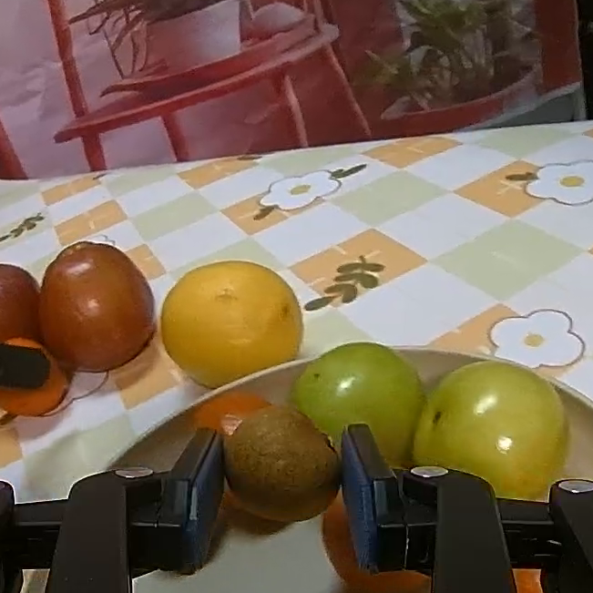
**Question:** Is the sign of range_to(the brown kiwi) minus range_to(the orange @ 47,395) positive or negative?
**Answer:** negative

**Question:** An arrow in the image starts at the orange @ 47,395 and ends at the brown kiwi. Ignoring vertical movement, which way does it point, right or left?
**Answer:** right

**Question:** When the orange @ 47,395 is pulled away from the brown kiwi, which side of the orange @ 47,395 goes last, right or left?
**Answer:** right

**Question:** If the gripper traveled in a straight line from the camera to each object, which trip would be shorter, the brown kiwi or the orange @ 47,395?
**Answer:** the brown kiwi

